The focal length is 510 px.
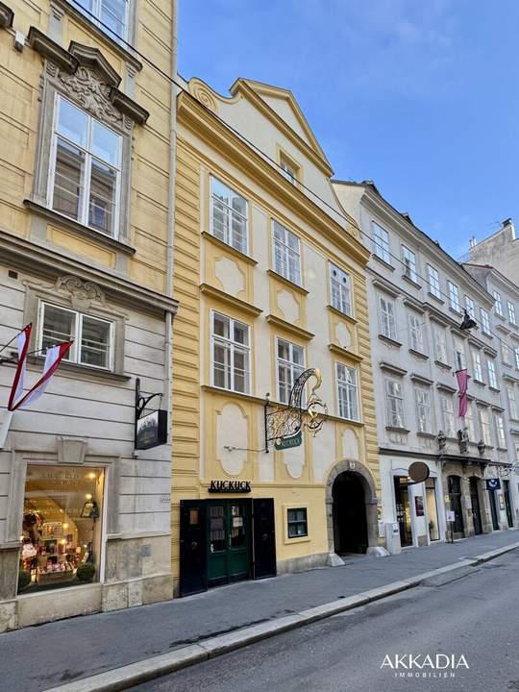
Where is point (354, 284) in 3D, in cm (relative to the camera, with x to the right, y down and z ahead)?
(352, -230, 1903)

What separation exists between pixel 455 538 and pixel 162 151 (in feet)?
62.6

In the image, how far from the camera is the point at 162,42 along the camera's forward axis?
12.4m

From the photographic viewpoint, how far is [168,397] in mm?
10352

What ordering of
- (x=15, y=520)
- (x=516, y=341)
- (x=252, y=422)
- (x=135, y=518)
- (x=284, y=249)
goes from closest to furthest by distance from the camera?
(x=15, y=520), (x=135, y=518), (x=252, y=422), (x=284, y=249), (x=516, y=341)

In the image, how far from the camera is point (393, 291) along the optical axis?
21344 millimetres

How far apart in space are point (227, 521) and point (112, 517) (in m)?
3.26

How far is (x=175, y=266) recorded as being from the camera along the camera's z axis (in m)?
11.6

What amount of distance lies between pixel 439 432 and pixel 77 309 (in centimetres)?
1757

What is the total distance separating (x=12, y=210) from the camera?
8.58 meters

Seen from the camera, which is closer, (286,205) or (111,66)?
(111,66)

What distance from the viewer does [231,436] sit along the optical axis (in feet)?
39.2

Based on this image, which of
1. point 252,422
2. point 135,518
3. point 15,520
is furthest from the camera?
point 252,422

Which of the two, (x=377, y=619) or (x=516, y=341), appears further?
(x=516, y=341)

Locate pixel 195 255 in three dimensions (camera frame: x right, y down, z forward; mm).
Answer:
(-1525, -2167, 12211)

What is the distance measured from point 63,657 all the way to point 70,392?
397cm

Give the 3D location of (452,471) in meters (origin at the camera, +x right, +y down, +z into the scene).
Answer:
(8.45, 5.50, 22.44)

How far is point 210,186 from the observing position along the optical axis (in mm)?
13297

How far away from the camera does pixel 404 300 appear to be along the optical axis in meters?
22.1

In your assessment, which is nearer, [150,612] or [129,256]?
[150,612]

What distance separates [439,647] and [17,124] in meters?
10.4

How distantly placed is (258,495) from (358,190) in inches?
534

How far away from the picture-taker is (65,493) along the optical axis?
8617mm
